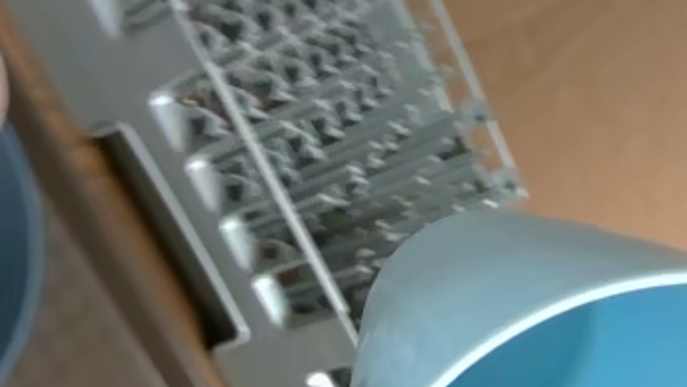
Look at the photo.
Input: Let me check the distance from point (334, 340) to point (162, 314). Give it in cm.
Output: 10.2 centimetres
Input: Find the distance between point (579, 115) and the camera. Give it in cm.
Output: 90.9 centimetres
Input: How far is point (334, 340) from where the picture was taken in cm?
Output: 37.7 centimetres
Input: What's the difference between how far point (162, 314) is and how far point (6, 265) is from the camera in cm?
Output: 10.3 centimetres
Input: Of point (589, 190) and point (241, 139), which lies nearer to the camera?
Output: point (241, 139)
